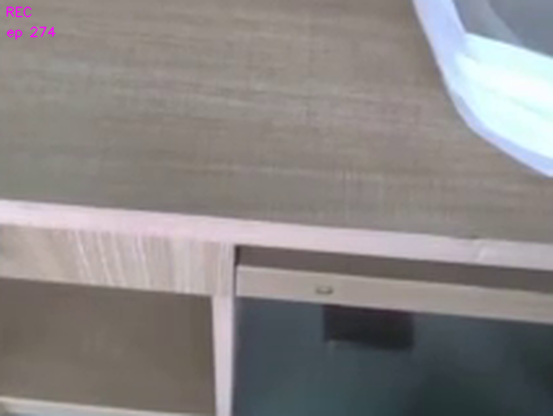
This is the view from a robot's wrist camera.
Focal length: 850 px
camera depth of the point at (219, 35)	46.1 cm.
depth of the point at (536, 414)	111.2 cm.
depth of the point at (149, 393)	96.4 cm.
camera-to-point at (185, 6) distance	46.9 cm.
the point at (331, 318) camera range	115.3 cm.
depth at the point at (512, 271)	50.8 cm.
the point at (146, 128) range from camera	43.0 cm.
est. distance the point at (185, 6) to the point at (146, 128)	8.4 cm.
